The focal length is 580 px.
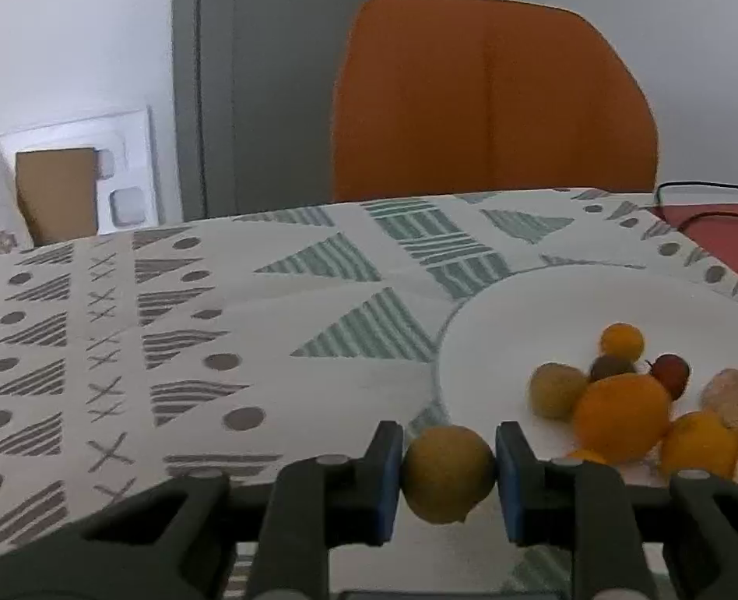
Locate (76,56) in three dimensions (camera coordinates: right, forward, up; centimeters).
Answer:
(-78.8, 128.8, 62.3)

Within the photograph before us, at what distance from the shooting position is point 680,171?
98.2 cm

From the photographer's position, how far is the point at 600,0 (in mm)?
1084

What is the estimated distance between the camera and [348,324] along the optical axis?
1.036ft

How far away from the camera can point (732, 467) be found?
188 millimetres

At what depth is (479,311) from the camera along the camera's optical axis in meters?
0.275

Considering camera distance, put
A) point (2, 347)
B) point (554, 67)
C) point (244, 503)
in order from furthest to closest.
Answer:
point (554, 67)
point (2, 347)
point (244, 503)

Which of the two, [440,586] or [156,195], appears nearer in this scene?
[440,586]

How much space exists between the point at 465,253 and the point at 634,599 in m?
0.334

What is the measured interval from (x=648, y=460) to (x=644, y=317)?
0.100 metres

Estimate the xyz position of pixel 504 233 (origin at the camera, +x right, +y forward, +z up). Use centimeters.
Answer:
(9.9, 41.9, 4.9)

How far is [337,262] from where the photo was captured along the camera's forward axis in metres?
0.372

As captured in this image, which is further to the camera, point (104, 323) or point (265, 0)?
point (265, 0)

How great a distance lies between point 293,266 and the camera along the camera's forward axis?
1.199ft

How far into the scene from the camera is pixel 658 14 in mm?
938

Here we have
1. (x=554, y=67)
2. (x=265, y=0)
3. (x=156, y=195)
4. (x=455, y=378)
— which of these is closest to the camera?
(x=455, y=378)

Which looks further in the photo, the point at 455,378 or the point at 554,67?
the point at 554,67

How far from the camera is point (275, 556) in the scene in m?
0.072

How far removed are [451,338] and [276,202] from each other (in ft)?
4.873

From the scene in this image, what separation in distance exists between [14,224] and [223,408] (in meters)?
1.381

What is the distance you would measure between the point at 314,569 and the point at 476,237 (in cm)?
36.4

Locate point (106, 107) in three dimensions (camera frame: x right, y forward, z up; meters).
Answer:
(-0.719, 1.387, 0.504)

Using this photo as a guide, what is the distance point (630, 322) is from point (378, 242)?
0.179 m
